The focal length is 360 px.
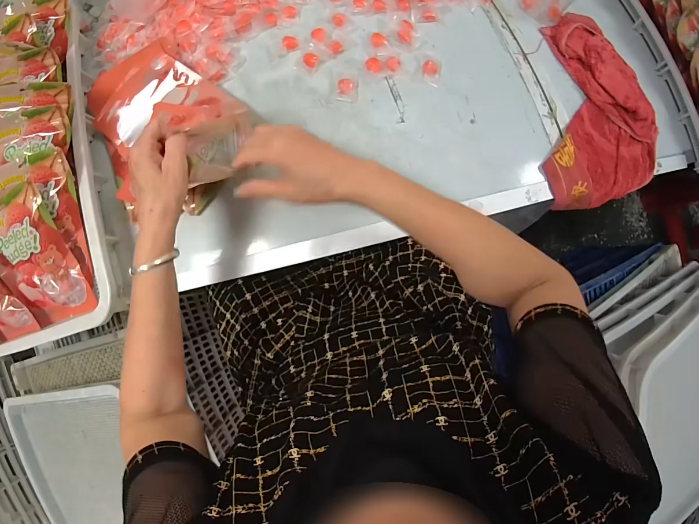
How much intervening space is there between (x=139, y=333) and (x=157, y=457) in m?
0.12

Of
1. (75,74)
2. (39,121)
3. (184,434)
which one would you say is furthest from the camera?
(75,74)

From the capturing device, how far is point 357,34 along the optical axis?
1.435 ft

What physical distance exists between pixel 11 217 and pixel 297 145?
0.43m

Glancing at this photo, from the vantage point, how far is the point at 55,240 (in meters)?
0.36

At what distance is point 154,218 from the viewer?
28.5 cm

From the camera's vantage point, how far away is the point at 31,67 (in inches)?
12.18

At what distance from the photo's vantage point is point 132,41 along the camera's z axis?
0.41m

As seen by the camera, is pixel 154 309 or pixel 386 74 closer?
pixel 154 309

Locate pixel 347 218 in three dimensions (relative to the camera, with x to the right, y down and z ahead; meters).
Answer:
(-0.001, -0.056, 0.469)

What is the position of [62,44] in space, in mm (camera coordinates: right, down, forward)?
(-447, -377, 360)

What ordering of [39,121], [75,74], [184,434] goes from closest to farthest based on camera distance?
1. [184,434]
2. [39,121]
3. [75,74]

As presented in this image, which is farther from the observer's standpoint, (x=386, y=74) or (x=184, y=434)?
(x=386, y=74)

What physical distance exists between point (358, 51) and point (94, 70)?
475 mm

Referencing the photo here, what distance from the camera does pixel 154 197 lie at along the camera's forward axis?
0.28m

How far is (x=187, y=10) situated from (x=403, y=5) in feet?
1.04

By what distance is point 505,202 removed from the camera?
0.43 meters

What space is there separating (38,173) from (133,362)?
12.58 inches

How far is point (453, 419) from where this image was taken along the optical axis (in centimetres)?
22.5

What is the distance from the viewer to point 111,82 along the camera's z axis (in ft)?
1.33

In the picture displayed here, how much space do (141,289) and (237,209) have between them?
0.18m

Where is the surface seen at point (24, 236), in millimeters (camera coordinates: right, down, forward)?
(-435, -36, 332)

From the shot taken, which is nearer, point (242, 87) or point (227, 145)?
point (227, 145)
